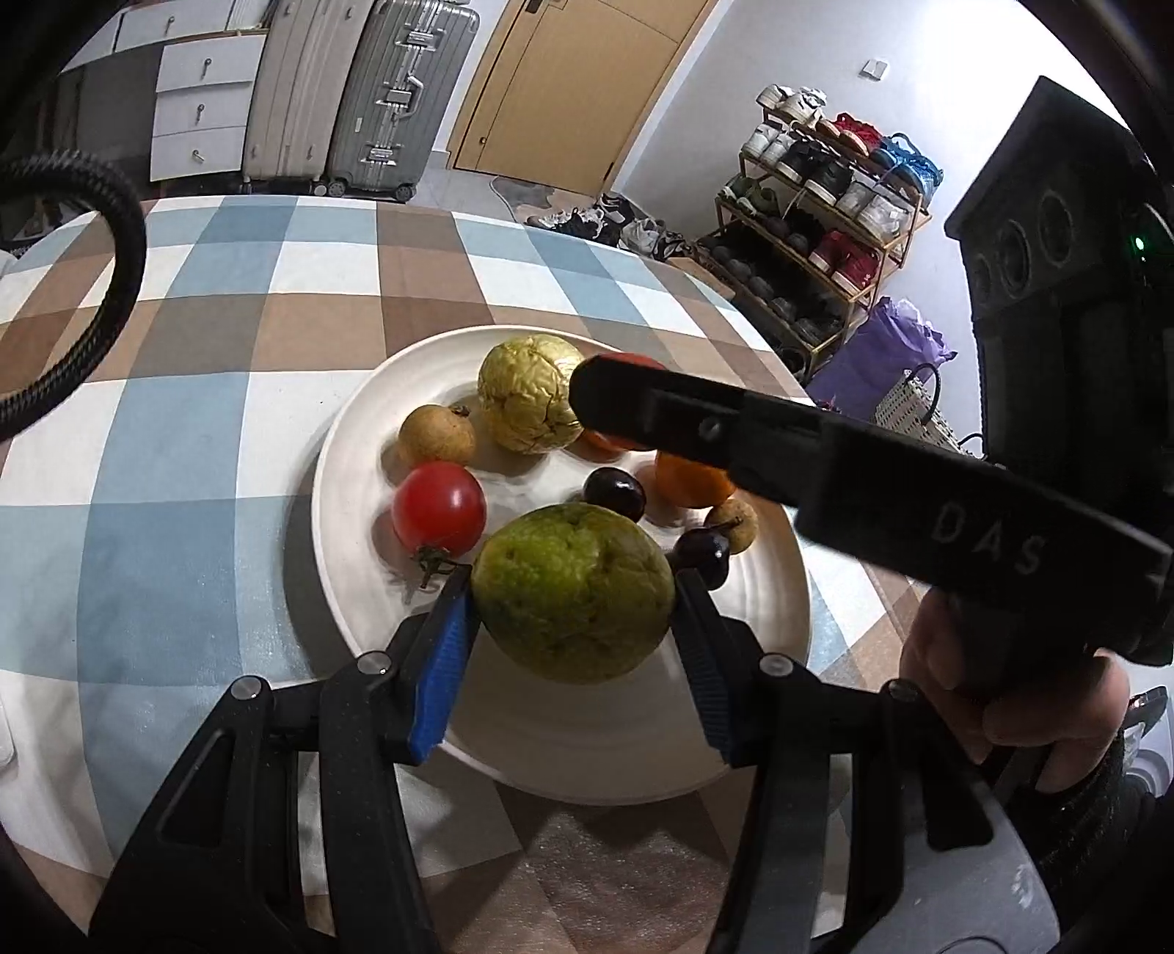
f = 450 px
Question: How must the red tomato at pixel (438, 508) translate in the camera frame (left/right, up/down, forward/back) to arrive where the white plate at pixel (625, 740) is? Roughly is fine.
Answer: 61 mm right, then 84 mm down, then 1 mm back

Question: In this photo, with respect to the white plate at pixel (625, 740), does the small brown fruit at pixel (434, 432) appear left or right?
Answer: Left

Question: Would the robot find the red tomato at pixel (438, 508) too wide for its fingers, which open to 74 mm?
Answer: No

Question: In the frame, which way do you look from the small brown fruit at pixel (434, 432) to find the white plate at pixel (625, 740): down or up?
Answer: Down

